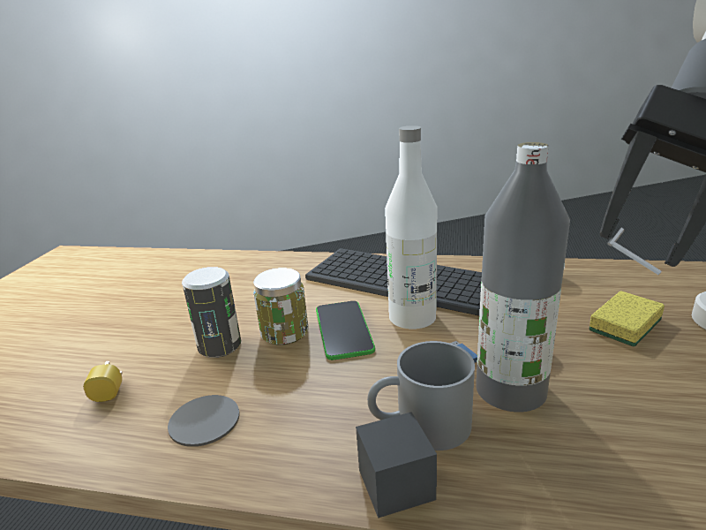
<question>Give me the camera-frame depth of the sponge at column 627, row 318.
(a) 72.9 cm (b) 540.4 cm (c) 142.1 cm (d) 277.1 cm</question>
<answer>a</answer>
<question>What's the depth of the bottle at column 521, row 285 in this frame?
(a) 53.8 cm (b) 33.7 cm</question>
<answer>a</answer>
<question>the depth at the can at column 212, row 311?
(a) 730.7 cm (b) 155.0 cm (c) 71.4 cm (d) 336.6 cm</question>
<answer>c</answer>
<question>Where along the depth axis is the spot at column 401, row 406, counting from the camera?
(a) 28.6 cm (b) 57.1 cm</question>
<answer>b</answer>
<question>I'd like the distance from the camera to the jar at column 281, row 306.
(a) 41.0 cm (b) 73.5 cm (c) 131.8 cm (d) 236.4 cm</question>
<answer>b</answer>
